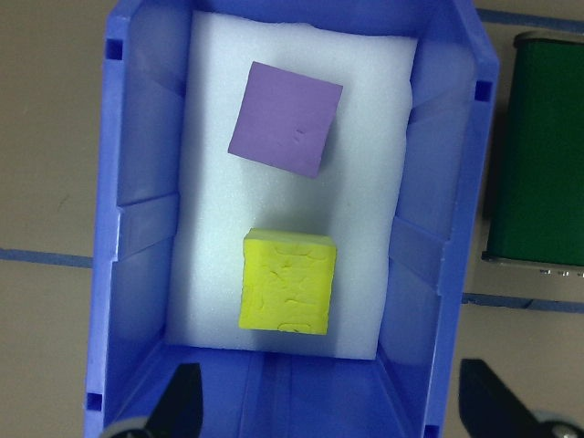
### Who's closer to the camera, pixel column 462, row 273 or pixel column 57, row 225?
Pixel column 462, row 273, it seems.

### How far is pixel column 57, row 225 from pixel column 86, row 94?
Just about 4.5 inches.

### Between pixel column 272, row 424 and pixel column 86, row 94, which is nearer the lens?
Pretty sure it's pixel column 272, row 424.

### Which sits further from the lens, pixel column 281, row 123 or pixel column 229, row 213?
Looks like pixel column 229, row 213.

### Guess how far pixel column 39, row 187 is from the lens.
Pixel column 39, row 187 sits about 14.2 inches away.

### How far would I have to move to get from pixel column 229, row 213 to pixel column 281, row 123 in a straight line?
Roughly 3.8 inches.

### how far is pixel column 39, row 187 from pixel column 462, row 273 in real life
Just about 13.4 inches.

